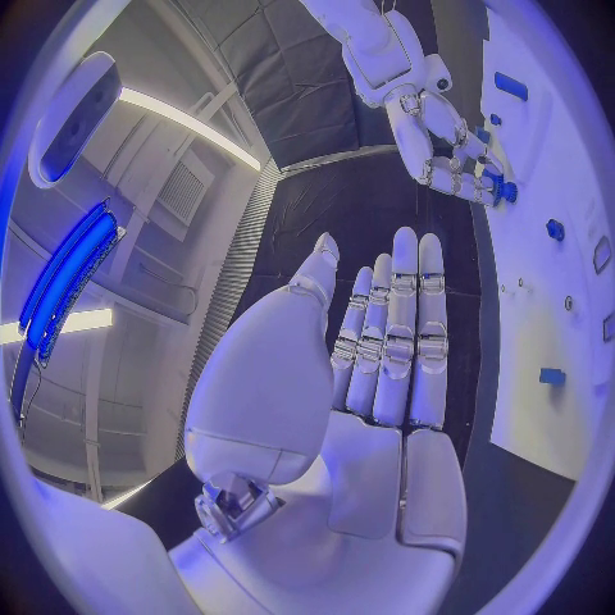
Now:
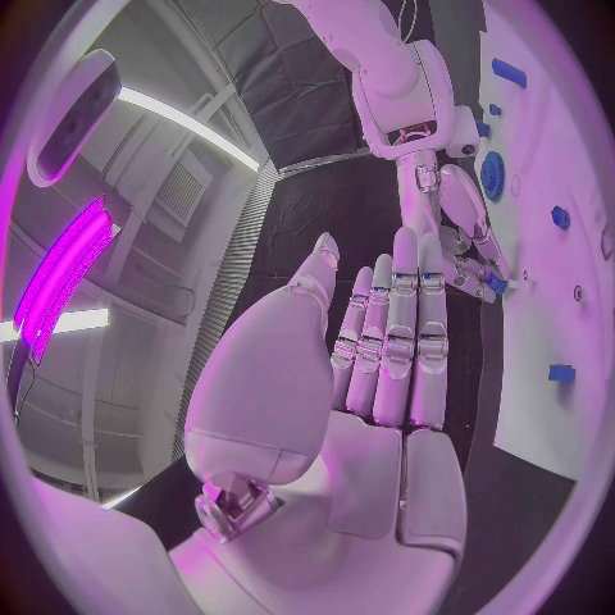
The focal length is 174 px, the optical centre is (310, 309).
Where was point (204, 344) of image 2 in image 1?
[207, 342]
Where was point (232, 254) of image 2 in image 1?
[235, 253]
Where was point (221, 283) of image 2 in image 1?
[223, 282]
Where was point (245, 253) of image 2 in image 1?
[247, 252]
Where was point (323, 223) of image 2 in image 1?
[325, 223]
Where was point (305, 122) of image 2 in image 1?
[307, 122]
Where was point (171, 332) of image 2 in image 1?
[174, 331]
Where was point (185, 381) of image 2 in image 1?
[188, 379]
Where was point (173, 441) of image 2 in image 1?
[177, 439]
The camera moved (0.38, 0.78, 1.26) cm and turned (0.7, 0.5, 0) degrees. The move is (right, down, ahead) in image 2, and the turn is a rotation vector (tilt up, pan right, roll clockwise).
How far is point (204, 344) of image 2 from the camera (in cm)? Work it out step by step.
Match in image 1: (207, 342)
Lens distortion: too large to triangulate
Depth ~ 120.5 cm
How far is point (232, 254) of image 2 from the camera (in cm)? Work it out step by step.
Match in image 1: (235, 253)
Lens distortion: too large to triangulate
Depth ~ 138.1 cm
